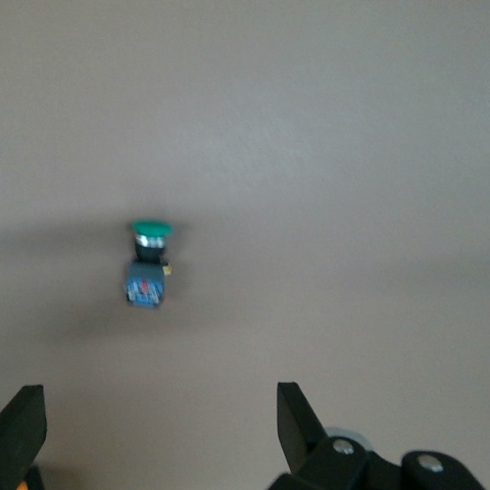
How distant is the button from the gripper fingertips? around 0.216 m
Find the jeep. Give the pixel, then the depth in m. no jeep in this image
